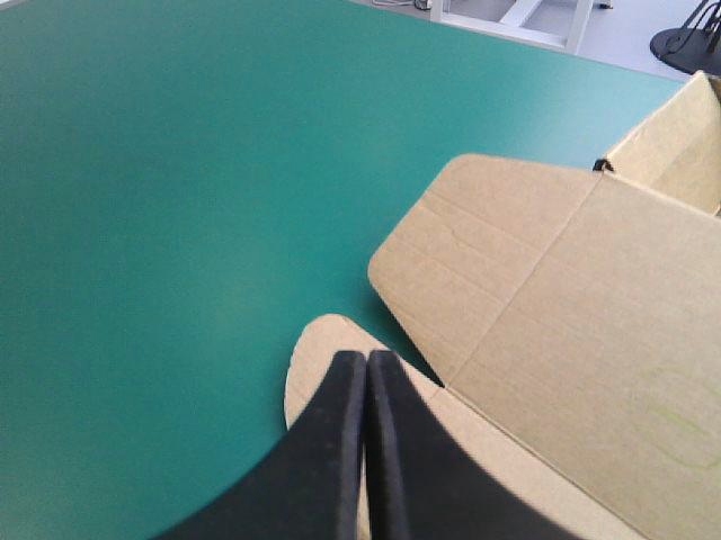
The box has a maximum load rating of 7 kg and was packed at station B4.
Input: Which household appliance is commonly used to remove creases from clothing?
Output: An iron
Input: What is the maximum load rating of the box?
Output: 7 kg
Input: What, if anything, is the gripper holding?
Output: The gripper is not holding anything.
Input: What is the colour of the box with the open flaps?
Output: Light brown
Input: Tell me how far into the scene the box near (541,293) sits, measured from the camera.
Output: ~33.9 centimetres
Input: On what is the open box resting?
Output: A green tabletop
